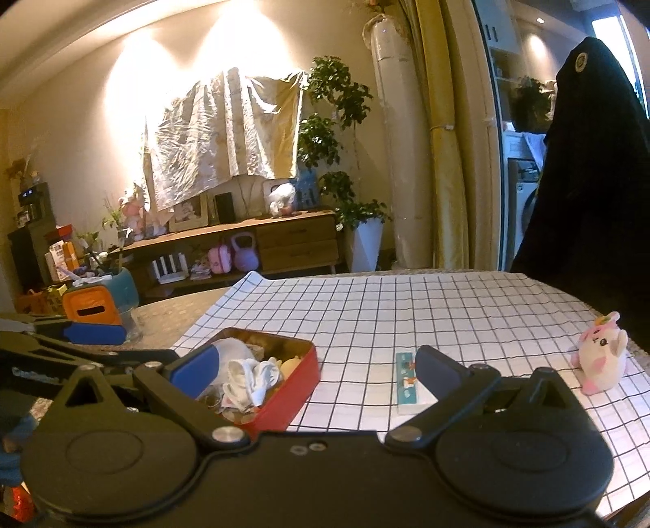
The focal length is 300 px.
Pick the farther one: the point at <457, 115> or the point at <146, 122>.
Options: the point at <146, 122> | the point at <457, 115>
the point at <146, 122>
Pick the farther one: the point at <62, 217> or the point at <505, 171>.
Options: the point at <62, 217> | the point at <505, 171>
the point at <62, 217>
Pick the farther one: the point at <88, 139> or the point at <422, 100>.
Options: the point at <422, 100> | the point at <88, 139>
the point at <88, 139>
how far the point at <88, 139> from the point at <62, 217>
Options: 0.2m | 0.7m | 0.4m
0.7m
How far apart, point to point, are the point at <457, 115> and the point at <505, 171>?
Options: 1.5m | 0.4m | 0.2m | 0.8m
0.4m
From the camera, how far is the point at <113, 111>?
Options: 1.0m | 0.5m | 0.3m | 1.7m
1.7m
